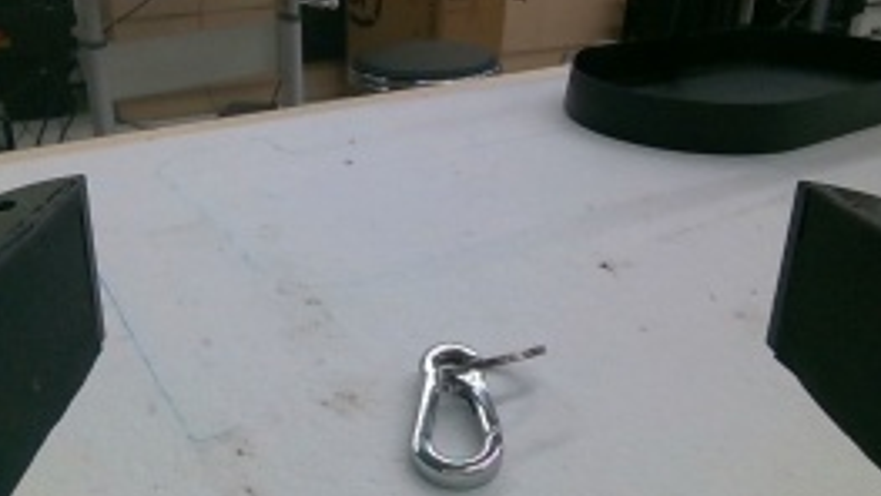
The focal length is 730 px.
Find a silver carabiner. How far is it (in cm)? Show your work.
Pixel: (453, 377)
Opposite edges: (417, 417), (497, 417)
Apparent size = 497 - 417 = 80 px
True size ≈ 2.2 cm
Distance = focal length · true size / apparent size = 730 · 2.2 / 80 = 20.1 cm
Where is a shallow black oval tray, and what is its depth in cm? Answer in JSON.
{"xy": [788, 112], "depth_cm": 39.7}
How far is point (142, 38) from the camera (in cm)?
216.4
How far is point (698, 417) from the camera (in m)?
0.20
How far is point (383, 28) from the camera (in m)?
2.55
